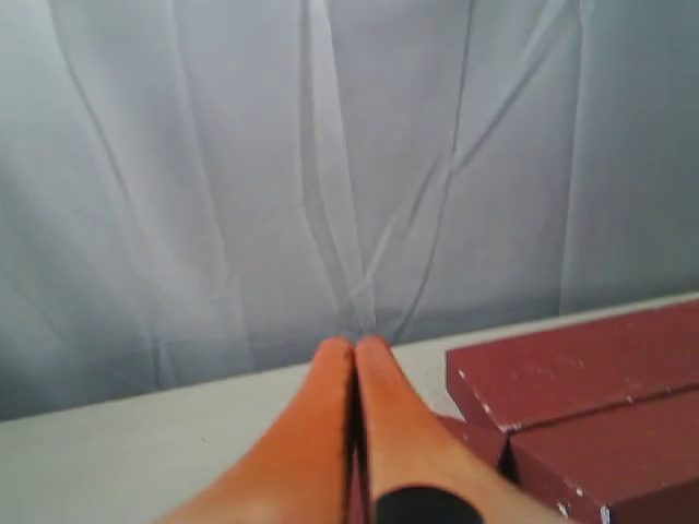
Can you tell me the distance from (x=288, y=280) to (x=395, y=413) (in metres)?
0.553

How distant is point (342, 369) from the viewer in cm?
9.9

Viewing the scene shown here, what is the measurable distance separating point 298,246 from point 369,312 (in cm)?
13.0

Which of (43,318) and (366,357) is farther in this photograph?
(43,318)

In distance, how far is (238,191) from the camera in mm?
578

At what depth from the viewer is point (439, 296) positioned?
68.2 centimetres

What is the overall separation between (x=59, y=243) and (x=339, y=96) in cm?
32.9

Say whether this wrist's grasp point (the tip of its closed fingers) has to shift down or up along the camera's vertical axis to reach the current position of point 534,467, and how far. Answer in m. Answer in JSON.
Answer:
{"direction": "down", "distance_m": 0.137}

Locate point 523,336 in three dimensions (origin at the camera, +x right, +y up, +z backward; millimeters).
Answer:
(180, -101, -551)

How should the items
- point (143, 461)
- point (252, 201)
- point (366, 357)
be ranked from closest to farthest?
point (366, 357)
point (143, 461)
point (252, 201)

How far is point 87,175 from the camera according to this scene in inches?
21.41

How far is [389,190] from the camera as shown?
0.612m

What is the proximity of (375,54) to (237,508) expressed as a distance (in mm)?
537

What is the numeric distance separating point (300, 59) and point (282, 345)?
1.100 ft

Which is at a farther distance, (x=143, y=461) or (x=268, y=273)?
(x=268, y=273)

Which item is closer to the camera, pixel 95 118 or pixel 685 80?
pixel 95 118

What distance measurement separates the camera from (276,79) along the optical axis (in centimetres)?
54.1

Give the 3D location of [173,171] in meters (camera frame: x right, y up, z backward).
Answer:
(-0.180, 0.068, -0.558)

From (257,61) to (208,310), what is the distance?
0.283 m

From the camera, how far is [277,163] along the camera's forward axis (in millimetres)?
575

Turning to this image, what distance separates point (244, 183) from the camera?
1.891 feet

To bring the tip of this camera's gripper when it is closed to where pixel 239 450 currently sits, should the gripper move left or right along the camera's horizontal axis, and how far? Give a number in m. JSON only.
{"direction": "left", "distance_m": 0.102}

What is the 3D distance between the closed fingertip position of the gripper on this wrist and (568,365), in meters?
0.443

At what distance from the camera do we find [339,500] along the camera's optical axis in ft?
0.203

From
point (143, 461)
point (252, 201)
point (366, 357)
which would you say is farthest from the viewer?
point (252, 201)

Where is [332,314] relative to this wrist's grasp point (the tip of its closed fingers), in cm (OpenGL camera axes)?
(-2.0, -6.3, -54.1)

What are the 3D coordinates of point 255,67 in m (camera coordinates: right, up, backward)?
(-0.092, 0.169, -0.533)
